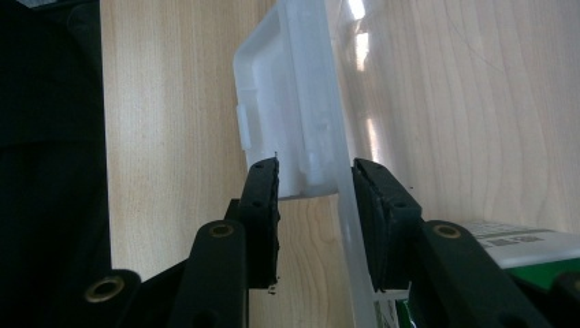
Q: How far away does the dark sleeve @ x=47, y=137 sit from the point where this was shot? Round it.
A: ~0.22 m.
Q: How far is the bench @ x=170, y=103 from me, looking through this camera? Round it.
A: ~0.18 m.
Q: Depth to point x=330, y=284, please. Round it.
A: ~0.17 m.
Q: Estimate the distance from the camera to point x=387, y=99. Round it.
A: ~0.18 m.
Q: Tell me which of point x=84, y=108 and point x=160, y=101 sits nearer to the lens.
A: Point x=160, y=101.
Q: what is distance of point x=49, y=237 to the camera
Round it.
A: ~0.22 m.
Q: Find the depth of point x=219, y=256. Round it.
A: ~0.06 m.
Q: How far from the bench @ x=170, y=103 is the dark sleeve @ x=47, y=137? Round it.
A: ~0.12 m.
